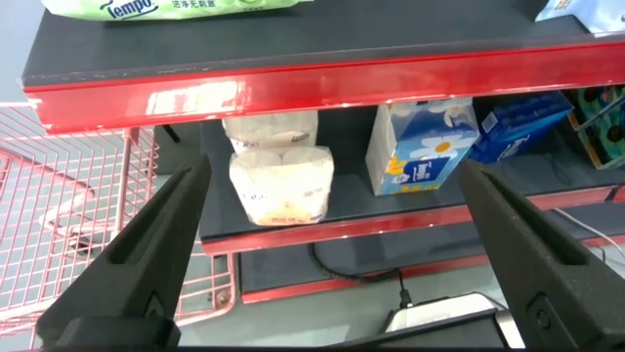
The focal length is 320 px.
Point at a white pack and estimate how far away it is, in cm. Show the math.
Location: (280, 177)
Opposite edges: (235, 188), (331, 184)
Apparent size = √((331 - 235)² + (188 - 184)²) = 96 px
True size ≈ 15.1 cm
Depth = focal length · true size / apparent size = 320 · 15.1 / 96 = 50.3 cm
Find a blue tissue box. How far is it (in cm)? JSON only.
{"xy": [424, 135], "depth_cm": 48.0}
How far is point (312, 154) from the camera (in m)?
0.509
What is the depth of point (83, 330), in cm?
6.1
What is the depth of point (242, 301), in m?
1.052
